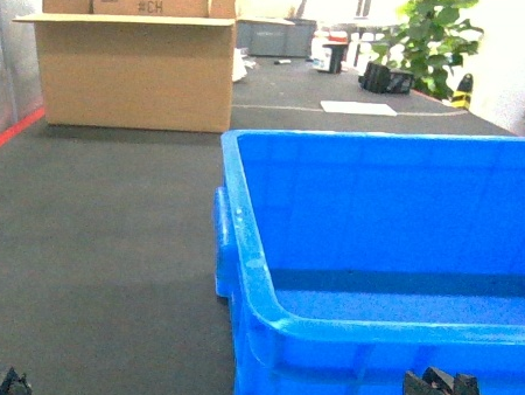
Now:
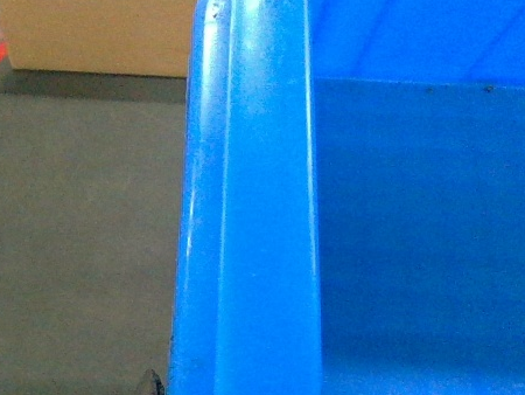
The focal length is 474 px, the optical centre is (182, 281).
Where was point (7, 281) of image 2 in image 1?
[57, 232]
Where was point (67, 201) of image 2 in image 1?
[100, 193]
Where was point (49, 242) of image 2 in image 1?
[88, 214]
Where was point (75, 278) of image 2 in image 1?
[111, 231]
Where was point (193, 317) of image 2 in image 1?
moved
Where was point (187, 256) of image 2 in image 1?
moved
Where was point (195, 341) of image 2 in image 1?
moved
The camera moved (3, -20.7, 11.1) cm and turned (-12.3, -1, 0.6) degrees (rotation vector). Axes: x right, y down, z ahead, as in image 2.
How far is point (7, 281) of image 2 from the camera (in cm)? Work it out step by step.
In image 1: (57, 232)
Lens distortion: small
Without the rotation = (57, 232) rotated by (12.3, 1, -0.6) degrees = (59, 127)
Disparity in y = 127 − 281 = -154 px
Pixels from centre = 127 − 281 = -154 px
Depth = (focal length × move down − pixels from centre × move ahead) / disparity = (474 × (-20.7) − (-154) × 11.1) / (-154) = (-9811.8 − (-1709.4)) / (-154) = -8102.4 / (-154) = 52.6 cm
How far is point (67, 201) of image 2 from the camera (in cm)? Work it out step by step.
In image 1: (100, 193)
Lens distortion: small
Without the rotation = (100, 193) rotated by (12.3, 1, -0.6) degrees = (102, 83)
Disparity in y = 83 − 201 = -118 px
Pixels from centre = 83 − 281 = -198 px
Depth = (focal length × move down − pixels from centre × move ahead) / disparity = (474 × (-20.7) − (-198) × 11.1) / (-118) = (-9811.8 − (-2197.8)) / (-118) = -7614 / (-118) = 64.5 cm
